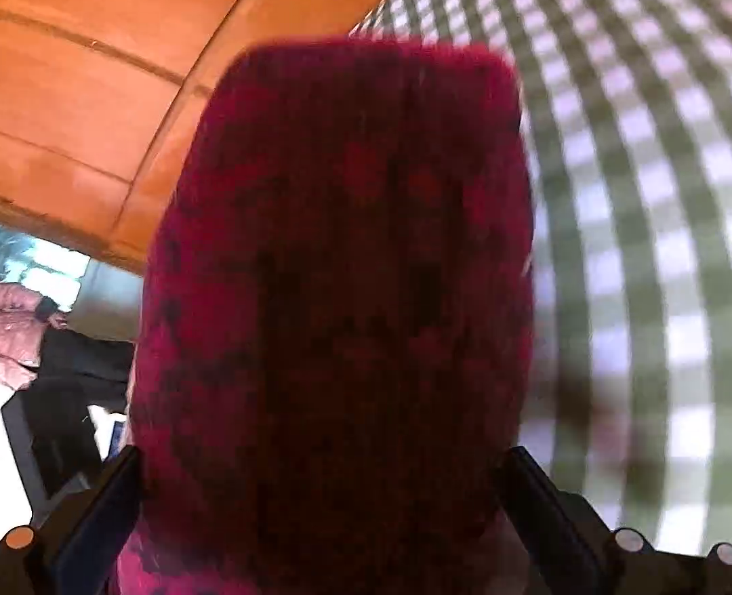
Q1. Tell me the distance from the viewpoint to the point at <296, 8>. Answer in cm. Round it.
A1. 41

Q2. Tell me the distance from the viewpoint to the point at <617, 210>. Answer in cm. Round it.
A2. 13

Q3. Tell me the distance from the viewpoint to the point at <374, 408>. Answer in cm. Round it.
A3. 10

